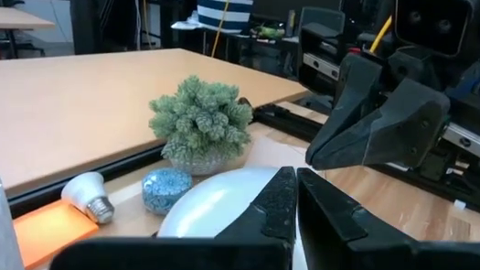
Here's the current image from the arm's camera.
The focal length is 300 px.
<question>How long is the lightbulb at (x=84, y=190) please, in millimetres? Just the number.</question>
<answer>61</answer>
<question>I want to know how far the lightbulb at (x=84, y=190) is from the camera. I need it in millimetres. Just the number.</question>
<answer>343</answer>
